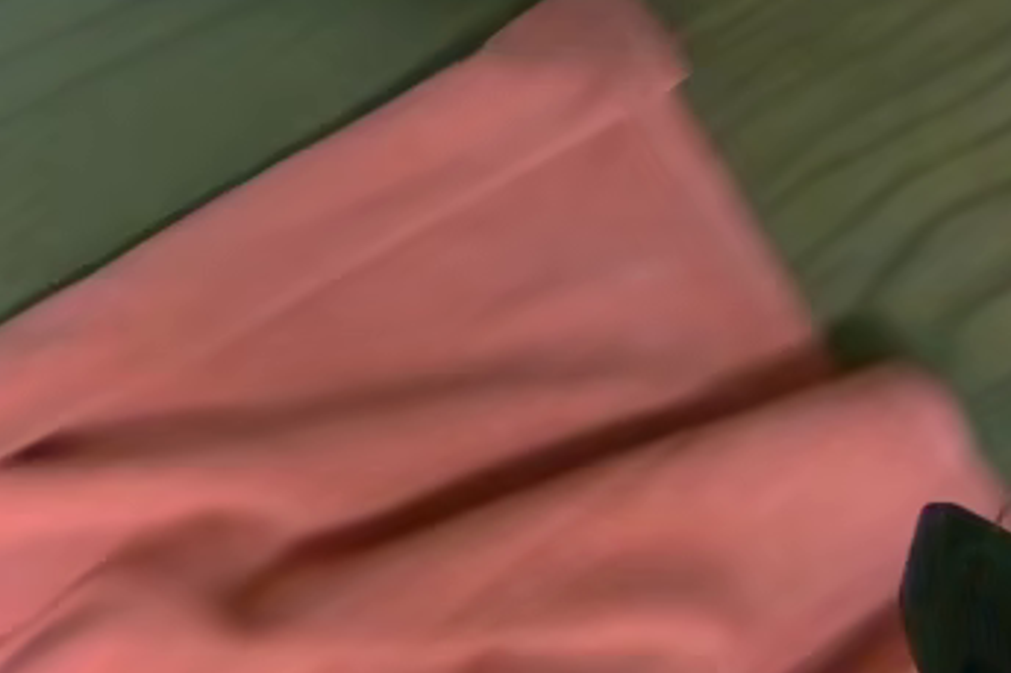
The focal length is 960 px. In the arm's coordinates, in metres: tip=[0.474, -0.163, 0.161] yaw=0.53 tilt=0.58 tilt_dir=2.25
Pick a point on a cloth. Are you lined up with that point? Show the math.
Cloth: pixel (424, 483)
Going straight down, the gripper lands at: (489, 457)
Error right in the picture ≈ -0.018 m
Error up in the picture ≈ -0.007 m
Picture right, in the arm's axes = (cos(yaw), sin(yaw)) = (cos(0.53), sin(0.53)) = (0.863, 0.506)
Picture up, in the arm's axes = (-sin(yaw), cos(yaw)) = (-0.506, 0.863)
Move = error right × picture right + error up × picture up = -0.018 × (0.863, 0.506) + (-0.007) × (-0.506, 0.863) = (-0.012, -0.015) m
Goal = tip + move = (0.474, -0.163) + (-0.012, -0.015) = (0.462, -0.178) m
Distance to move = √((-0.012)² + (-0.015)²) = 0.019 m
Lined up (within 0.02 m)? 0.019 < 0.02, so yes
